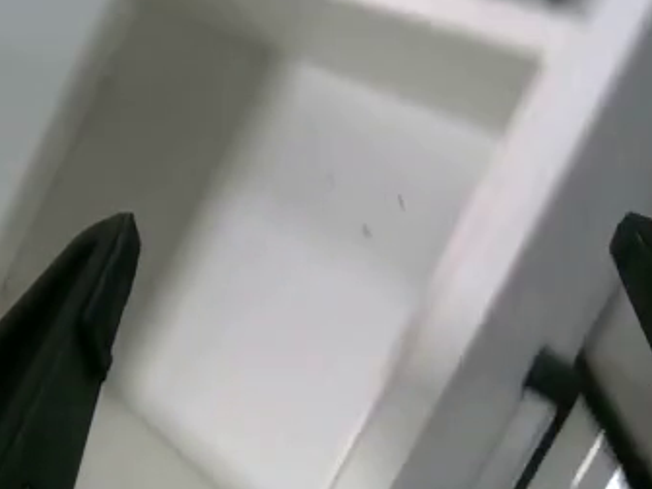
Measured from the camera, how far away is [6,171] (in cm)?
29.6

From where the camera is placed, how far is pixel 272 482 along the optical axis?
1.379 feet

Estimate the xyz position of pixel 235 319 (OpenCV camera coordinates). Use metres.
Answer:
(-0.067, 0.055, 0.465)

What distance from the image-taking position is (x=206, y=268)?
48.5 cm

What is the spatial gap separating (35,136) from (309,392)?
23.3 cm

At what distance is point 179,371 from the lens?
1.551 feet

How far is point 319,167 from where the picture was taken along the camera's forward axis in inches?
18.41

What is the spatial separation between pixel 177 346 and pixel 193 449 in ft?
0.25

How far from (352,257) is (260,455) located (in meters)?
0.15

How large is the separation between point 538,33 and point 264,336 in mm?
278

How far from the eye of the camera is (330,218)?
1.498 feet

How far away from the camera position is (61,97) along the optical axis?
0.30m

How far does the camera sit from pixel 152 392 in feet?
1.57

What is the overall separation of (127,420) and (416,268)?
0.24 metres

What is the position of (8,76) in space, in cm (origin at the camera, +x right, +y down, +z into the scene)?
(-13.8, -7.3, 28.2)

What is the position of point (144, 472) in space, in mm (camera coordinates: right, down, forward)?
(-121, 152, 416)

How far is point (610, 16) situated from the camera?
21.7cm
